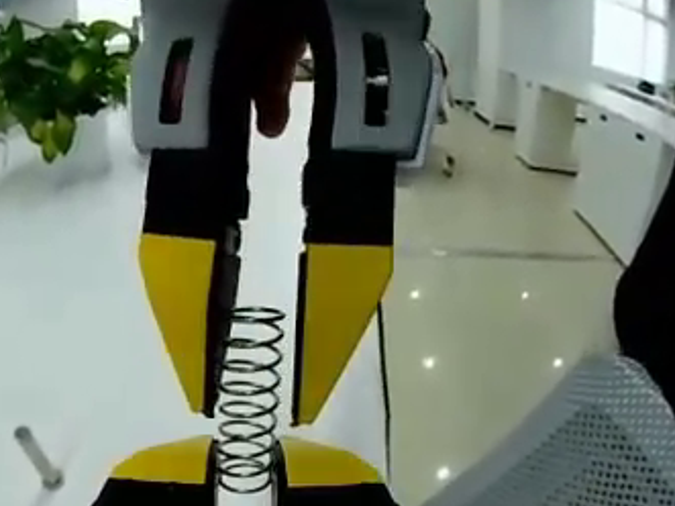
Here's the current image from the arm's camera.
Prompt: what depth is the spot at (x=565, y=60) at
[cm] Tell me briefly.
Response: Looks like 384cm.

Prompt: Estimate how far from the lens the spot at (x=378, y=396) is. [cm] Tell me briefly.
Response: Somewhere near 33cm.

Prompt: Judging by depth only, is the spot at (x=478, y=31) nearer to the viewer than the spot at (x=92, y=188)? Return a boolean.
Response: False

Prompt: What's the distance to the spot at (x=510, y=413) from the camera position (cm)? Answer in a sentence.
Response: The spot at (x=510, y=413) sits about 133cm away.

Prompt: delta depth the spot at (x=559, y=80) vs the spot at (x=304, y=362) (cm)? Tell me briefly.
Response: Estimated 314cm.

Prompt: I'm wondering how far the spot at (x=478, y=31) is from the spot at (x=92, y=188). [cm] Tell me briefly.
Response: Close to 526cm.

Prompt: What is the direct line distance between the spot at (x=565, y=60) and the spot at (x=510, y=413) (cm)? Tell me briefly.
Response: Close to 404cm.

